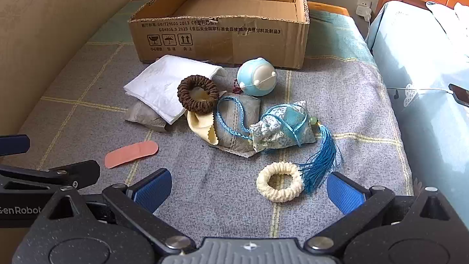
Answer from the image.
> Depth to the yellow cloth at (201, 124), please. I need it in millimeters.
250
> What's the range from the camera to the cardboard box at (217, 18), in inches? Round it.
11
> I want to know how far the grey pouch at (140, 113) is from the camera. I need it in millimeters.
264
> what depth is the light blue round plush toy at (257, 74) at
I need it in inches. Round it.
11
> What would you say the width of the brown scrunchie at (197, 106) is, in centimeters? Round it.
4
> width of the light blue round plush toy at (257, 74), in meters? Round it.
0.05
